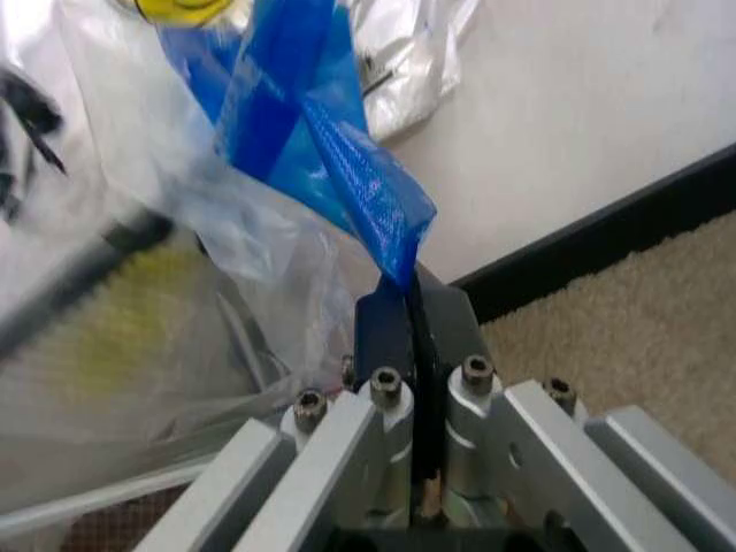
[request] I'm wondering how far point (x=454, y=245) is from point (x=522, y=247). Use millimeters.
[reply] 68
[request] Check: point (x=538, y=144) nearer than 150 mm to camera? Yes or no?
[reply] no
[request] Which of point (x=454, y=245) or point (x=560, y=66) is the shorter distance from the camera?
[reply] point (x=560, y=66)
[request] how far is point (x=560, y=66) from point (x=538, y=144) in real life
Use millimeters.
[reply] 50
